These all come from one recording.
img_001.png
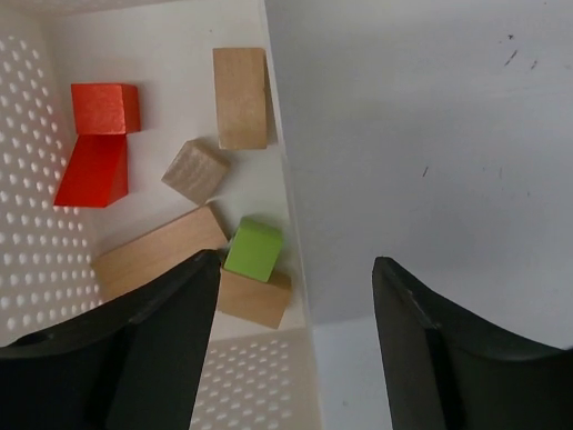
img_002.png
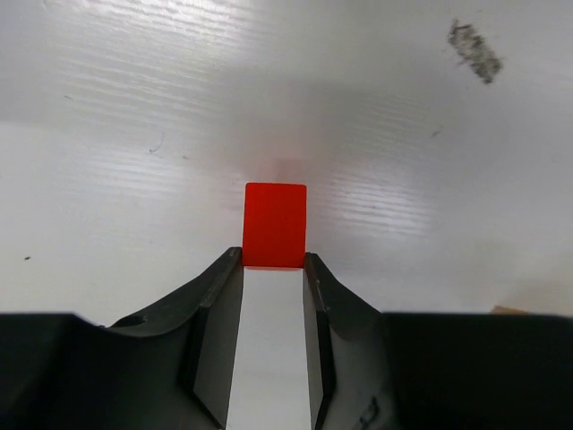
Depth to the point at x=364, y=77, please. approximately 15.1 cm
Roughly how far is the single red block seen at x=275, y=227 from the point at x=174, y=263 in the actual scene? approximately 9.0 cm
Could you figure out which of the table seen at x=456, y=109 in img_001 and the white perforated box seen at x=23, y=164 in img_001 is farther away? the table
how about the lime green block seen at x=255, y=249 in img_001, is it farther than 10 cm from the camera yes
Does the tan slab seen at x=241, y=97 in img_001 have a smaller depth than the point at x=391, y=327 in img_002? no
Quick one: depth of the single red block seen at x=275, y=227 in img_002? approximately 13.9 cm
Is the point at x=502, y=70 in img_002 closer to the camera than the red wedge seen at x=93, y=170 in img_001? yes
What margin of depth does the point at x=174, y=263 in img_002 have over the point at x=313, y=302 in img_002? approximately 11.1 cm
